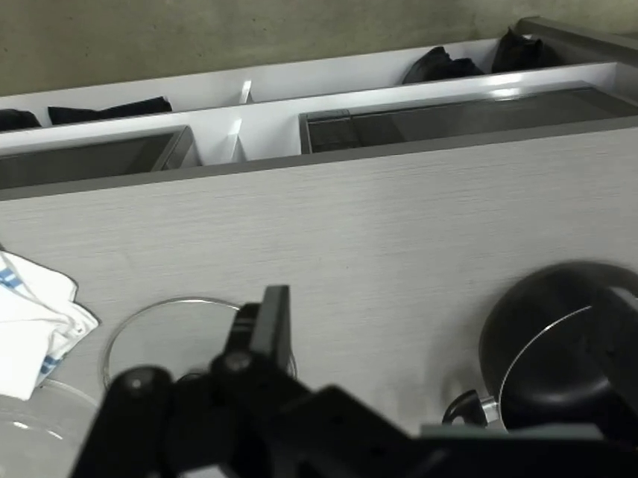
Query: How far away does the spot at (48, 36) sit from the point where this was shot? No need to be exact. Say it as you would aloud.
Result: one thousand four hundred fifty-seven millimetres
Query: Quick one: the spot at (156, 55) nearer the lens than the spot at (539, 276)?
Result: no
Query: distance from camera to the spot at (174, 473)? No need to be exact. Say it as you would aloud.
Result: one hundred nine millimetres
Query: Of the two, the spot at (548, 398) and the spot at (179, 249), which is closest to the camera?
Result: the spot at (179, 249)
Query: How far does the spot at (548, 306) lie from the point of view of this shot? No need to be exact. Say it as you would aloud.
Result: six hundred twenty-four millimetres
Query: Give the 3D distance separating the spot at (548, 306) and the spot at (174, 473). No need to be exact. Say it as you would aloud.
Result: five hundred ninety-four millimetres
